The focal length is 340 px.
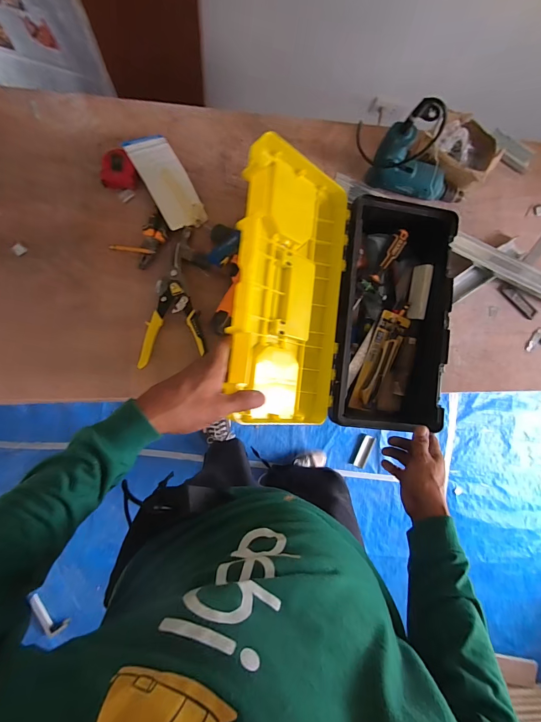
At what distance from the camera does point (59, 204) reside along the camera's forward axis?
2.094ft

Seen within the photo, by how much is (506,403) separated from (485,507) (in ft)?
1.525

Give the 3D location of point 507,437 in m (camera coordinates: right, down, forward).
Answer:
(1.052, 0.339, 1.491)

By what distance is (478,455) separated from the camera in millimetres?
1479

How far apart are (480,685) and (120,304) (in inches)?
28.41

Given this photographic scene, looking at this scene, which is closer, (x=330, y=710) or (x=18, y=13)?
(x=330, y=710)

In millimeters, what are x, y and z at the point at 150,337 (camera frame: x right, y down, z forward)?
(-230, -44, 643)

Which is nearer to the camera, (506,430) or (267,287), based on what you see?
(267,287)

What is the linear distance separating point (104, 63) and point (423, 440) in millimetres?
1221

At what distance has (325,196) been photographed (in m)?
0.579

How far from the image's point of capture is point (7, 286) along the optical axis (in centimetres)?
61.9

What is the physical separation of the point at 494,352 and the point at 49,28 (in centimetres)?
135.4

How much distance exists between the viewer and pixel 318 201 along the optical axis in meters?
0.578

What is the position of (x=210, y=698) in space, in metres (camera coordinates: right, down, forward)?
(-0.031, 0.178, 0.177)

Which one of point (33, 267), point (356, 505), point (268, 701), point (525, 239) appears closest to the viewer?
point (268, 701)

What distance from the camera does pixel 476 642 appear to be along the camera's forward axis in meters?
0.372

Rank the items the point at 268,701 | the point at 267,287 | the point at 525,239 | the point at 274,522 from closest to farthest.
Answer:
the point at 268,701 → the point at 274,522 → the point at 267,287 → the point at 525,239

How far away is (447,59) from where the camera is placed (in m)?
1.541

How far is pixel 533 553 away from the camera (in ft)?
4.790

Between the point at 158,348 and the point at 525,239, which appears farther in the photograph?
the point at 525,239

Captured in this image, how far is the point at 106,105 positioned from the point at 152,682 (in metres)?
0.852

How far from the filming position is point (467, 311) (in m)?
0.755

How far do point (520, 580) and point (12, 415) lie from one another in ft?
7.200
